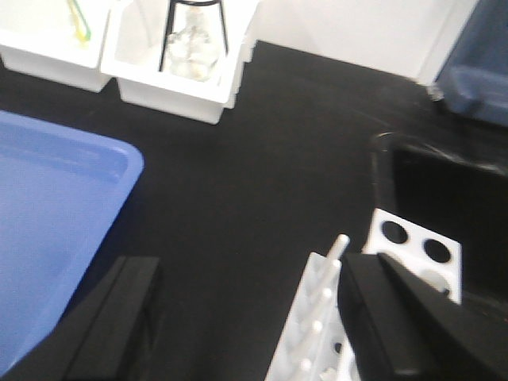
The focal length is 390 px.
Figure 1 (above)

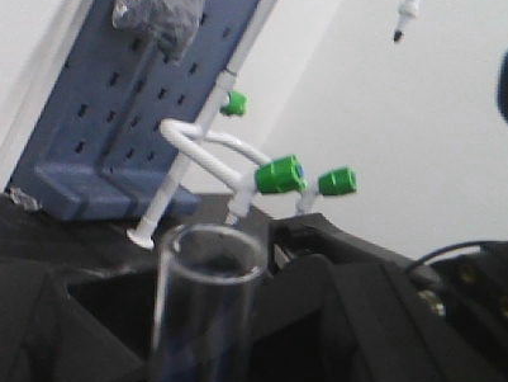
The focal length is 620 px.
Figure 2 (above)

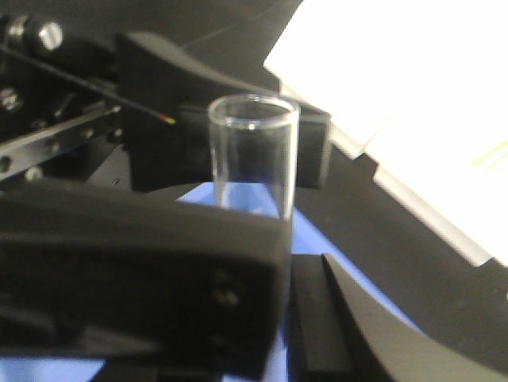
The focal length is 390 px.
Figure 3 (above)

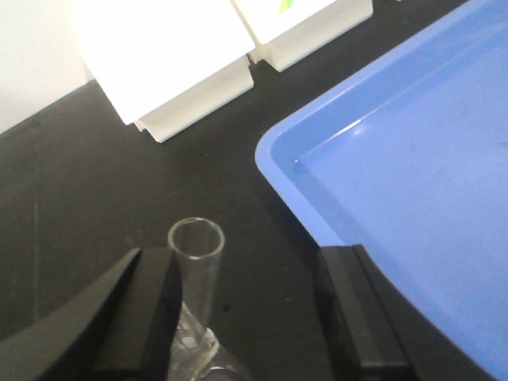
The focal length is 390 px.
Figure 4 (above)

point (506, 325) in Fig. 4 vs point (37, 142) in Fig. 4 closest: point (506, 325) in Fig. 4
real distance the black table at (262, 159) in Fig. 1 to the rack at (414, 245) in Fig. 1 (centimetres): 22.4
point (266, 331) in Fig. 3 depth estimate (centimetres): 6.5
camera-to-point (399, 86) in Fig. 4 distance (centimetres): 34.3
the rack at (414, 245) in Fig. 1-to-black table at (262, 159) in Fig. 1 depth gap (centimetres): 18.0
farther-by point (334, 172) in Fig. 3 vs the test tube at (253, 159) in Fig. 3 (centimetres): 34.0
